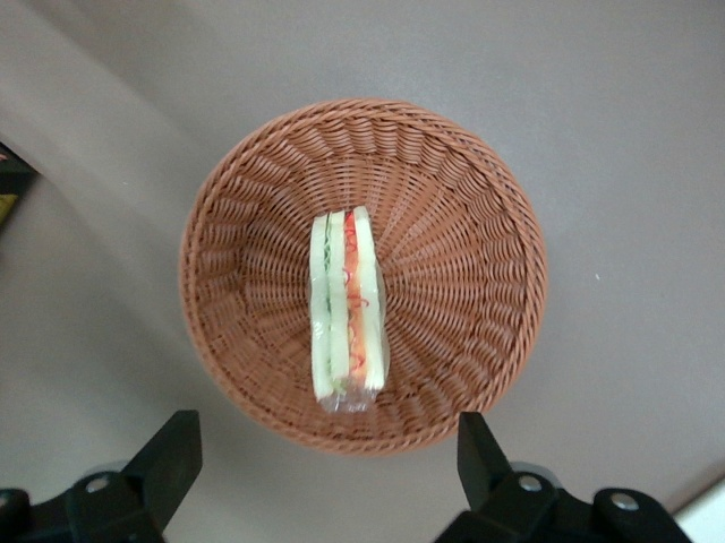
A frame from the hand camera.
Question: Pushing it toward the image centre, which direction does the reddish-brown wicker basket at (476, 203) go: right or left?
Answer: left

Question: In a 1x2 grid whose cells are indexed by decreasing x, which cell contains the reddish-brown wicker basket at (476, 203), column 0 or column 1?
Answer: column 0

